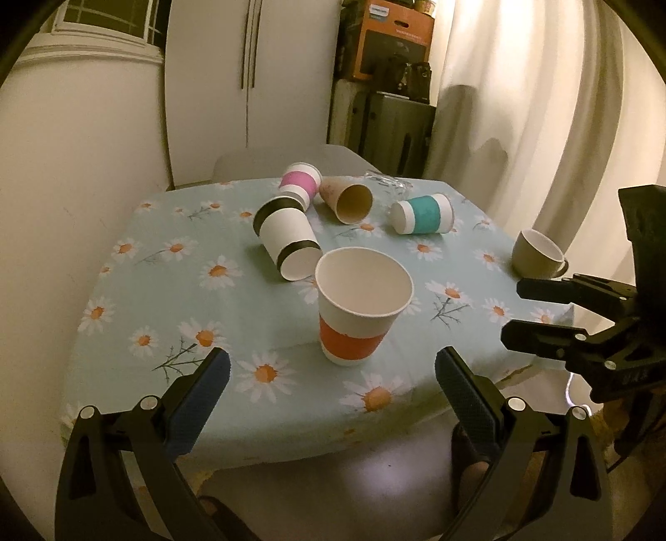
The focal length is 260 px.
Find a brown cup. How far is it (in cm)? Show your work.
Position in the image: (350, 199)
Edge pixels: (319, 192), (370, 209)
Apparent span = sqrt((370 - 319)^2 + (209 - 192)^2) = 54 px
True span: about 9.3 cm
Distance = focal length * true span / apparent span = 260 * 9.3 / 54 = 44.8 cm
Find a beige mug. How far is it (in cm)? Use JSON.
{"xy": [537, 256], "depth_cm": 31.9}
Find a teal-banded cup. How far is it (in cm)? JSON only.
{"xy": [426, 213], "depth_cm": 37.9}
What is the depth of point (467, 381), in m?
0.081
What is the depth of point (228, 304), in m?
0.268
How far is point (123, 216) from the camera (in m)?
0.752
